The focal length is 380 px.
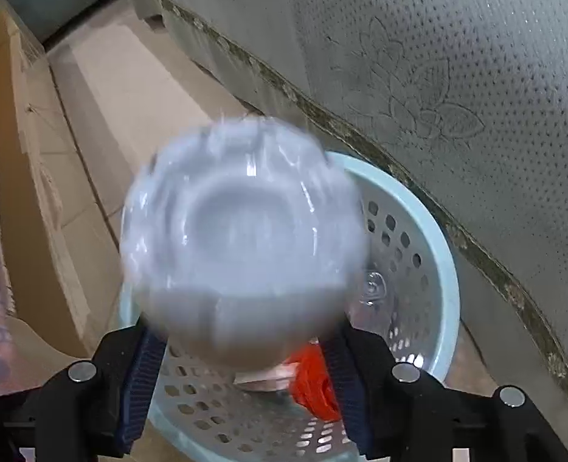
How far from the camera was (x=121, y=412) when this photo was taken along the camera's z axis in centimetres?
6.8

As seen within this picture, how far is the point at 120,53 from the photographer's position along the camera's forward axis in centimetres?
89.6

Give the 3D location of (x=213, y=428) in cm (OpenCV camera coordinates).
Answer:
(-5.3, 15.9, 26.6)

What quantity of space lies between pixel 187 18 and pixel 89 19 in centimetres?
82.7

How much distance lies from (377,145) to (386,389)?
307mm

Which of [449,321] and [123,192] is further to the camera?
[123,192]

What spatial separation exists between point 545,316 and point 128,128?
0.81 meters

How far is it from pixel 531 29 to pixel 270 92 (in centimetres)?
39.1

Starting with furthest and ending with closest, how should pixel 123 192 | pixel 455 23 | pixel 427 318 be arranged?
pixel 123 192 > pixel 427 318 > pixel 455 23

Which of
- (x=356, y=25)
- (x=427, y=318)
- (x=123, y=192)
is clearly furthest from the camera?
(x=123, y=192)

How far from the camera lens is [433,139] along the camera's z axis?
0.27 meters

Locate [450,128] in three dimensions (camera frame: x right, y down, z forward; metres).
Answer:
(0.118, -0.070, 0.238)

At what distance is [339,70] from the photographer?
307 mm

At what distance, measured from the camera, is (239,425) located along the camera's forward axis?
0.29 m

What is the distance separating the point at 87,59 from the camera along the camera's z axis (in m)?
0.93

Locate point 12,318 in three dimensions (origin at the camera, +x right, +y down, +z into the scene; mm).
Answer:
(-161, 56, 178)

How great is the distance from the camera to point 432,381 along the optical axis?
0.08 metres

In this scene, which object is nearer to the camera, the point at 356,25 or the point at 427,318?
the point at 356,25

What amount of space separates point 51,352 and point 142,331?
157mm

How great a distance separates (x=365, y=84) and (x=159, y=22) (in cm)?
88.7

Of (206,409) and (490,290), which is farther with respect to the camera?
(490,290)

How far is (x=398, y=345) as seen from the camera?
0.34 meters

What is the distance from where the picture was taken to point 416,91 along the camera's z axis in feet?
0.79
